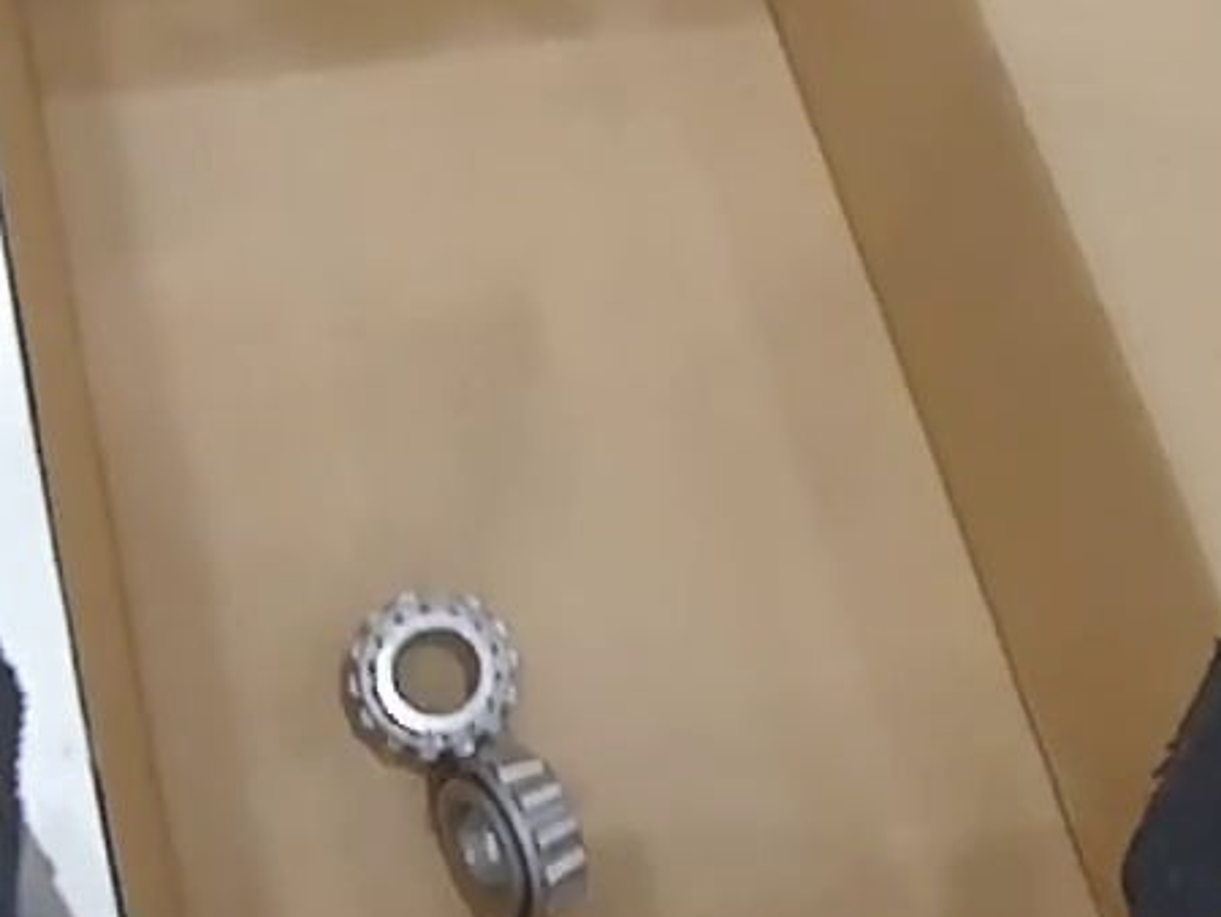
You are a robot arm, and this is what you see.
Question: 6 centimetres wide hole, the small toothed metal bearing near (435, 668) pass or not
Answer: yes

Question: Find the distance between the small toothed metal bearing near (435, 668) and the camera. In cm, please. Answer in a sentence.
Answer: The camera is 28.0 centimetres from the small toothed metal bearing near (435, 668).

